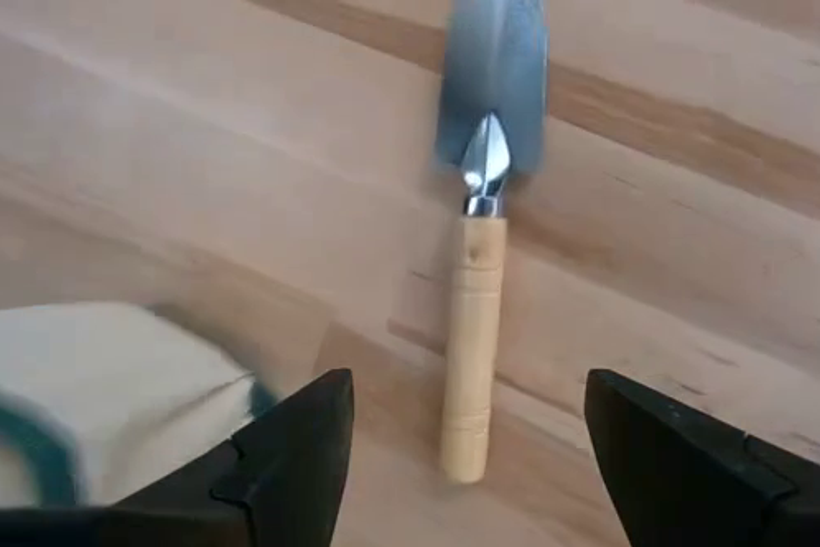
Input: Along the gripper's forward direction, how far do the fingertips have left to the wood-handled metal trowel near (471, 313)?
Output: The remaining forward travel before the fingers are even with the wood-handled metal trowel near (471, 313) is 6.9 centimeters.
